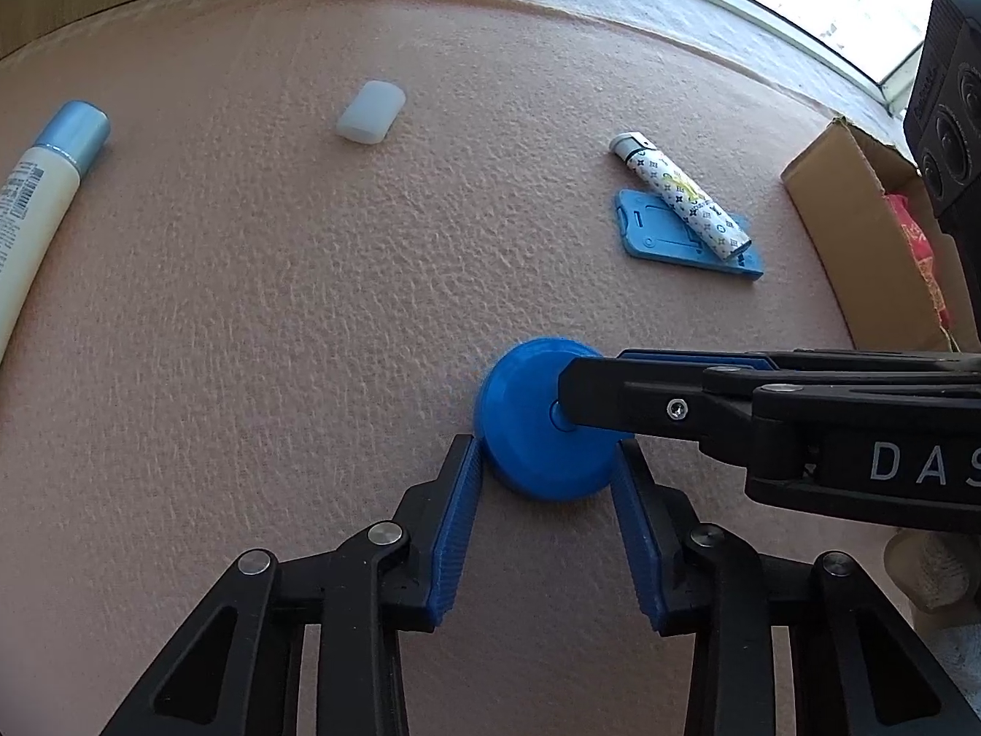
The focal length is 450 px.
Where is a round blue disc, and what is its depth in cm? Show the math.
Position in the image: (535, 453)
Edges: (519, 343), (577, 499)
Span in the image = √((577 - 519)² + (499 - 343)²) = 166 px
Real span ≈ 4.8 cm
Depth = focal length · real span / span in the image = 450 · 4.8 / 166 = 13.0 cm
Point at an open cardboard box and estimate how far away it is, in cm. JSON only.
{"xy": [857, 240], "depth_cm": 21.6}
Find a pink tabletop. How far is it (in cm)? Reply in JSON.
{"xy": [251, 285], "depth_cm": 12.6}
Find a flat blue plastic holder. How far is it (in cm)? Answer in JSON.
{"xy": [659, 238], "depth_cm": 19.0}
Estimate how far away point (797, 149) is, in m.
0.309
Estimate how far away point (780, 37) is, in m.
0.500
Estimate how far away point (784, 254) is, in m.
0.233
